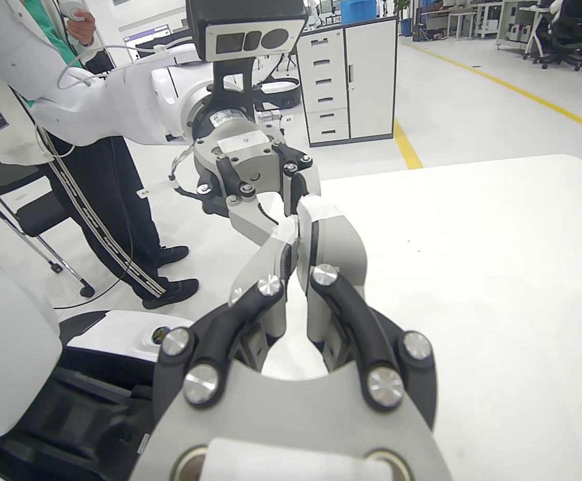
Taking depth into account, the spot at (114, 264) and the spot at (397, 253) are 112.2 cm apart.
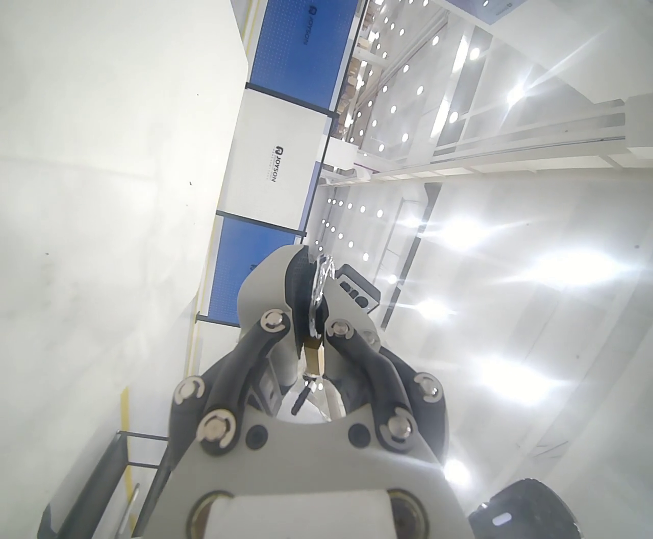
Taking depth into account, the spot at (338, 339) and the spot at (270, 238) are 324.8 cm apart.
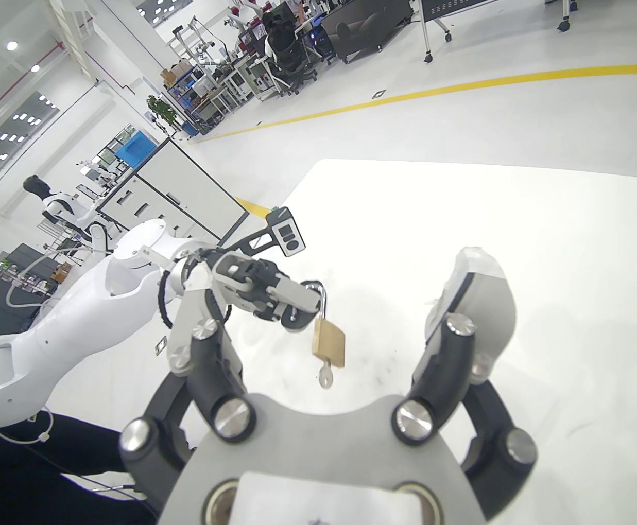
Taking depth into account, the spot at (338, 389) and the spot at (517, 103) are 197.7 cm apart.
